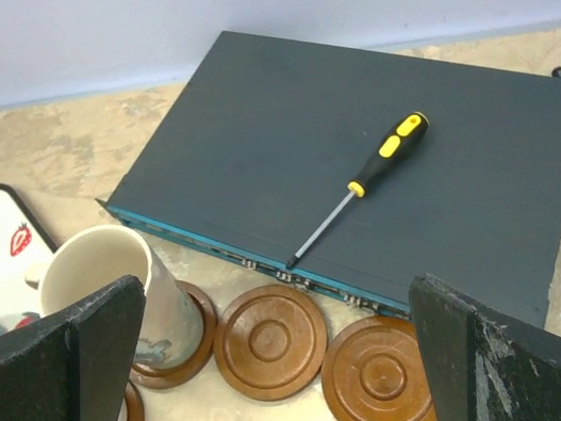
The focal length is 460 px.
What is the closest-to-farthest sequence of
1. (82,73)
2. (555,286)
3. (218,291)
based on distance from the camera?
(555,286), (218,291), (82,73)

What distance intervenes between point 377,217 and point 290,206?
86 millimetres

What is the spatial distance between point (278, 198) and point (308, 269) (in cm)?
8.5

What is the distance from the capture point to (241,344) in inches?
17.08

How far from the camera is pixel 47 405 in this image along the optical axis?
8.6 cm

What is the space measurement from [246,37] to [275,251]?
0.32 m

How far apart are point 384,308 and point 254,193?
174 millimetres

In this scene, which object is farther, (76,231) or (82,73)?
(82,73)

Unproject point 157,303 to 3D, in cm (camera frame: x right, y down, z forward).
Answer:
(-9.3, 7.0, 34.4)

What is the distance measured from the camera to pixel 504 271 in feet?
1.26

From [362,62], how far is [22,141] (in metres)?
0.48

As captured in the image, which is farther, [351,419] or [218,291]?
[218,291]

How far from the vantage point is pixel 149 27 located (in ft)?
2.06

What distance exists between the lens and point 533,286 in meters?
0.37

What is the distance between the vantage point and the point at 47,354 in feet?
0.29

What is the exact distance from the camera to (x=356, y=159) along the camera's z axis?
47.5 centimetres

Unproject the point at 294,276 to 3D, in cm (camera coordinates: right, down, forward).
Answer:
(1.3, 6.3, 43.6)

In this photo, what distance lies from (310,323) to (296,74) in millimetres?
295

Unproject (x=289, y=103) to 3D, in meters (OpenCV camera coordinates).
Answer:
(0.010, -0.121, 0.534)

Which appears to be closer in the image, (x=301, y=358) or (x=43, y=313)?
(x=43, y=313)

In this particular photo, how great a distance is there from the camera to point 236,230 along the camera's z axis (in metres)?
0.46

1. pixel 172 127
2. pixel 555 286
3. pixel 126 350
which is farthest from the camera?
pixel 172 127

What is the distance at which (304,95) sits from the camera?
0.54m
